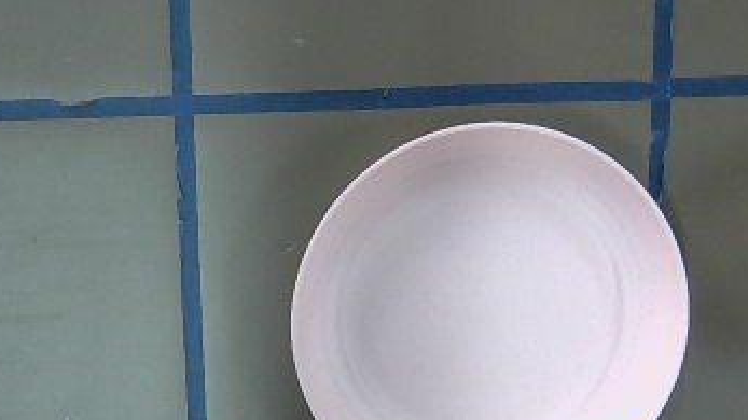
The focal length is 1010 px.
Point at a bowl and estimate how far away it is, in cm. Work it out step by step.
Location: (490, 296)
Edges: (292, 318), (686, 318)
Apparent size = 686 - 292 = 394 px
Actual size ≈ 19.7 cm
Depth = focal length × actual size / apparent size = 1010 × 19.7 / 394 = 50.5 cm
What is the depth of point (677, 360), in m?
0.50
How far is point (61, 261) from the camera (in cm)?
51.1
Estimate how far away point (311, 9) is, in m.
0.49
